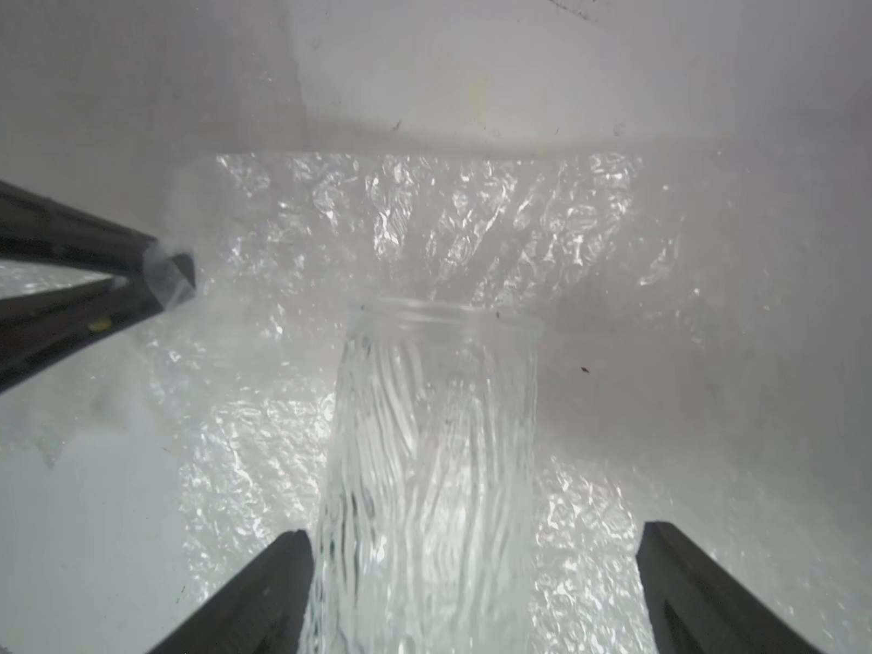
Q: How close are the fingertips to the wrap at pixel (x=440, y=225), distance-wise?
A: 112 mm
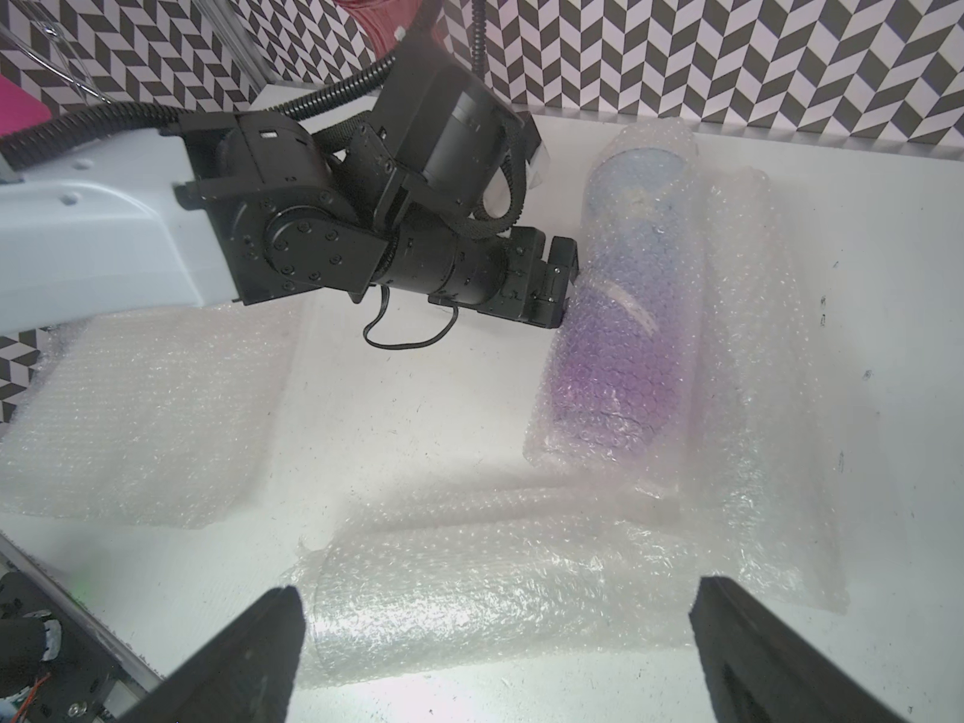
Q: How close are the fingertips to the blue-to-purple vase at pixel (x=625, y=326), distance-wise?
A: 248 mm
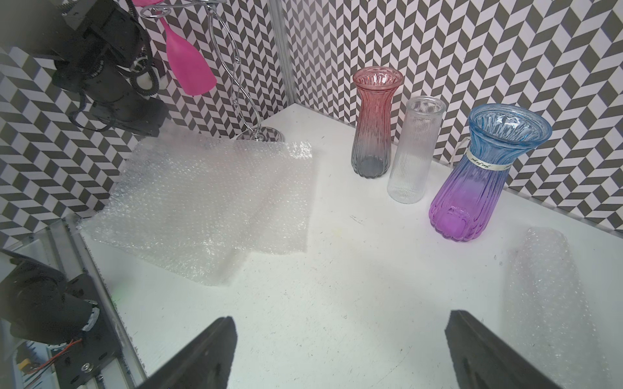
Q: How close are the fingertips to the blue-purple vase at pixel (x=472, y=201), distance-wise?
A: 363 mm
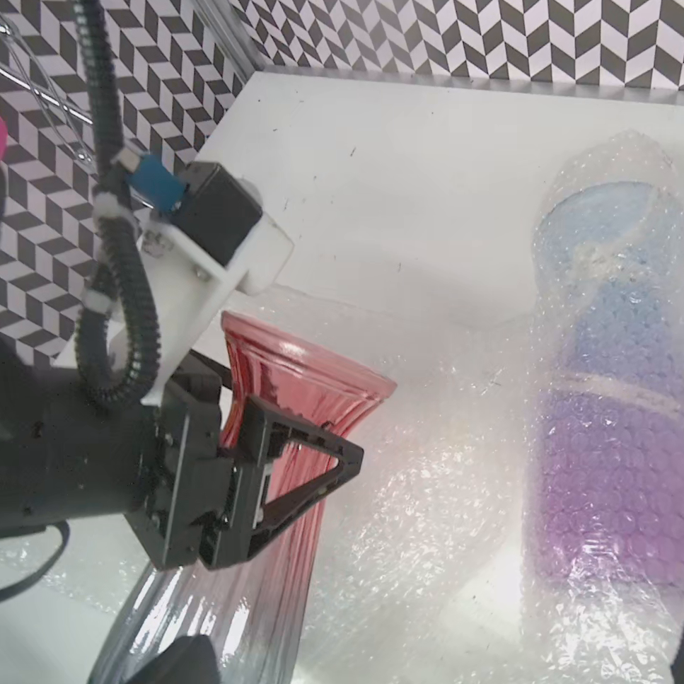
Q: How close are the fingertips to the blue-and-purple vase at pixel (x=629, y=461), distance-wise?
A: 183 mm
